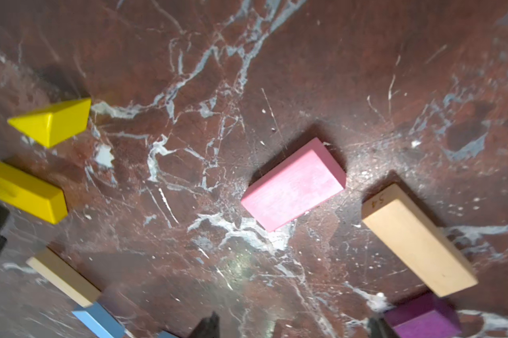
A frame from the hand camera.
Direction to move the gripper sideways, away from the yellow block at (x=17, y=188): right.
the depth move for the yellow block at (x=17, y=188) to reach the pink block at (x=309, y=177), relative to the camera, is closer
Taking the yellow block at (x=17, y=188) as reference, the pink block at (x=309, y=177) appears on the right side in the photo.
